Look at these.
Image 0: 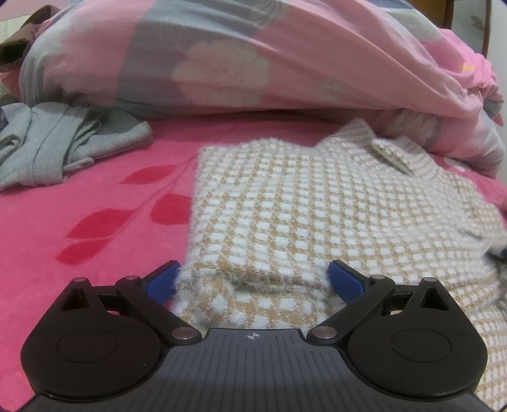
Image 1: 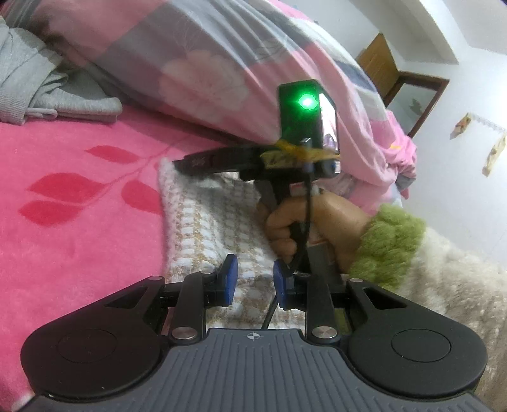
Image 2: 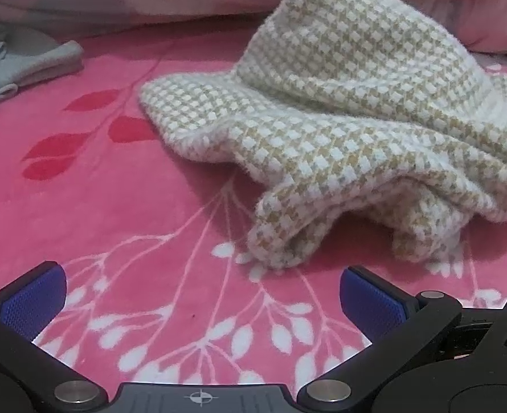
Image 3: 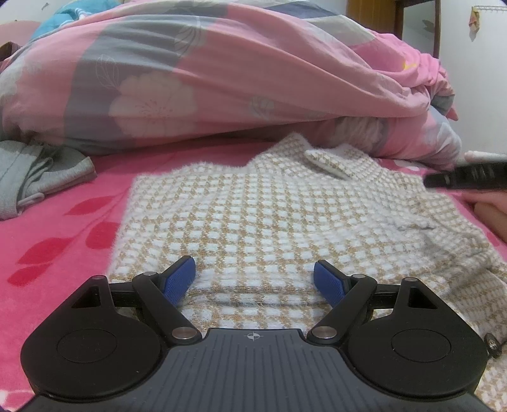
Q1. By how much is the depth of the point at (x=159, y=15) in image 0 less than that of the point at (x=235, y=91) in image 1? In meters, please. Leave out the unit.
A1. 0.090

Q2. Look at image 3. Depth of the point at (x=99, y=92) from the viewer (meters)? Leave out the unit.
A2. 0.226

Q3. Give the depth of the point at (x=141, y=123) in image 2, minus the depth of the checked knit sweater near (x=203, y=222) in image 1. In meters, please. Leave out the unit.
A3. 0.184

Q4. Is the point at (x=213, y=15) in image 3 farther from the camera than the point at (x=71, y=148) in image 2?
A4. No

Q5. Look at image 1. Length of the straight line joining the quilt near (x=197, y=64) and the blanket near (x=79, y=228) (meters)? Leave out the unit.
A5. 0.228

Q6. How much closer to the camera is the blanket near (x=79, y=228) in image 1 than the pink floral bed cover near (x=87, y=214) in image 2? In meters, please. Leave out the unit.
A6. 0.150

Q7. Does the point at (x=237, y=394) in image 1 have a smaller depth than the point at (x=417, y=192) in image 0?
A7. Yes

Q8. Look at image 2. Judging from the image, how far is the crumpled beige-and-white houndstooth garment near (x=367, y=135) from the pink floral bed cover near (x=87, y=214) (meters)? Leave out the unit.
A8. 0.177

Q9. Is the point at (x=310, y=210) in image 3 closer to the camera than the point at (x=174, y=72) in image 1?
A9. Yes

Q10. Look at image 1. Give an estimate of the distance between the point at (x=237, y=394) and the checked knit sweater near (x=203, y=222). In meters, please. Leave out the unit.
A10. 0.139

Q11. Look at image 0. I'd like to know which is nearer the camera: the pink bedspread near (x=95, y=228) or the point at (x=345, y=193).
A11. pink bedspread near (x=95, y=228)

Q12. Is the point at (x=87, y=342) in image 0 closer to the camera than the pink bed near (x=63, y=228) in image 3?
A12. Yes

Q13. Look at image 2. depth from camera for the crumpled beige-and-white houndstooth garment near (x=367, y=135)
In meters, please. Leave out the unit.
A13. 0.225

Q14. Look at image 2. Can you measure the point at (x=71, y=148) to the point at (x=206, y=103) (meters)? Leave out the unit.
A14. 0.120

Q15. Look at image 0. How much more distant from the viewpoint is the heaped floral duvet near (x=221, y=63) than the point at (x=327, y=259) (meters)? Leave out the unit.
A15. 0.095

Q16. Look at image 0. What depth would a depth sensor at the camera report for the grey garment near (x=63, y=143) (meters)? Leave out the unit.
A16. 0.214

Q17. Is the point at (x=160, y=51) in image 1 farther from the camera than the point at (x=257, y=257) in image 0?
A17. Yes

